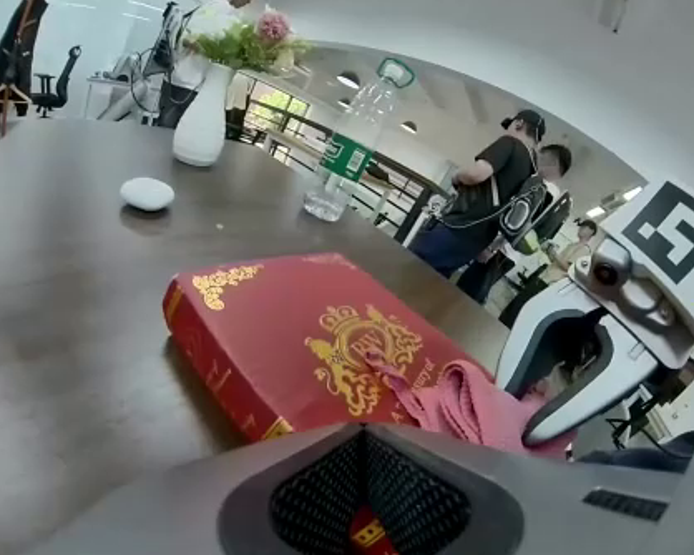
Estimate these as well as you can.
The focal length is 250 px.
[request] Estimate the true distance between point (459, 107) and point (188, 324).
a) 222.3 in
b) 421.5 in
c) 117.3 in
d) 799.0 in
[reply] a)
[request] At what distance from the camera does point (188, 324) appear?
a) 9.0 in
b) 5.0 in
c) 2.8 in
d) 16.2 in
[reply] b)
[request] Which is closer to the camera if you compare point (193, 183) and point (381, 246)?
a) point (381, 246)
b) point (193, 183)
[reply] b)
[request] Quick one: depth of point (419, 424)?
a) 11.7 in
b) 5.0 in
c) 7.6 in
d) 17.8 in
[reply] b)
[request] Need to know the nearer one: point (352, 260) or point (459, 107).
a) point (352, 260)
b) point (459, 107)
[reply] a)
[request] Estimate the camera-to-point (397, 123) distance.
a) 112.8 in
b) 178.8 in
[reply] b)
